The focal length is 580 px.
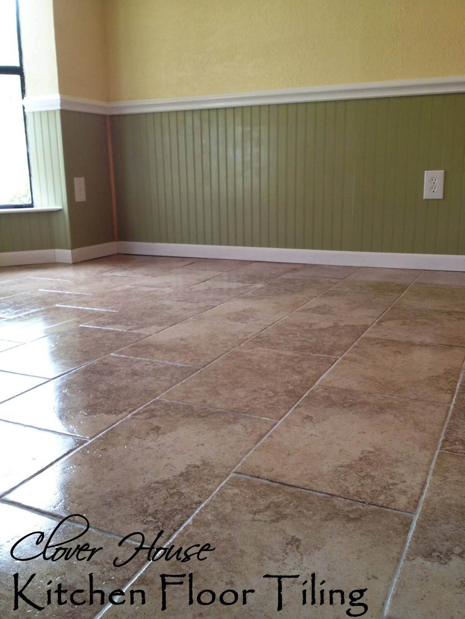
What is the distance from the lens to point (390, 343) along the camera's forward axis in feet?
7.44

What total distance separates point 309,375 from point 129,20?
3663mm

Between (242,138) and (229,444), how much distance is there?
10.6 ft

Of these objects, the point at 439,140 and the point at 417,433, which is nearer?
the point at 417,433

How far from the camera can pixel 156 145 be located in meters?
4.58

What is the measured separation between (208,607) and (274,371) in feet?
3.64

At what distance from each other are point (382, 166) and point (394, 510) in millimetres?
3128

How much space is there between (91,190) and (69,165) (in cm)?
29

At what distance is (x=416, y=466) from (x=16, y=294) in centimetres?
263

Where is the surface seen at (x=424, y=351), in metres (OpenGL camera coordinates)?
(0.71, -0.16, -2.17)

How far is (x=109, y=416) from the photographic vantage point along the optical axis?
164 centimetres

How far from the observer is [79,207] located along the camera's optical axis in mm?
4508

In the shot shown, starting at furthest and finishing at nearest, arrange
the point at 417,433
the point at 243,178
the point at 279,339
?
the point at 243,178
the point at 279,339
the point at 417,433

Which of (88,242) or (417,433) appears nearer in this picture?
(417,433)

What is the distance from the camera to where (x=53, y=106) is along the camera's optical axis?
425cm

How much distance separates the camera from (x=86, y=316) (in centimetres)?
277

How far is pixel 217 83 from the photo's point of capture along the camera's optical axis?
4.26 m

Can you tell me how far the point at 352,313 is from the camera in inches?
108

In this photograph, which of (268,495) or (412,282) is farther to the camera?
(412,282)

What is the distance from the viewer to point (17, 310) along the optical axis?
2.93m

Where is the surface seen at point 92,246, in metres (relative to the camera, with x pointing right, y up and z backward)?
(-1.12, 0.50, -4.65)

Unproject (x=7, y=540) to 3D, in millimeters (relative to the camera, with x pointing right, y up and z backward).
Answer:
(-417, -429, -1081)

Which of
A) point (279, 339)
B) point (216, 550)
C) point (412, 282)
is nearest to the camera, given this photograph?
point (216, 550)
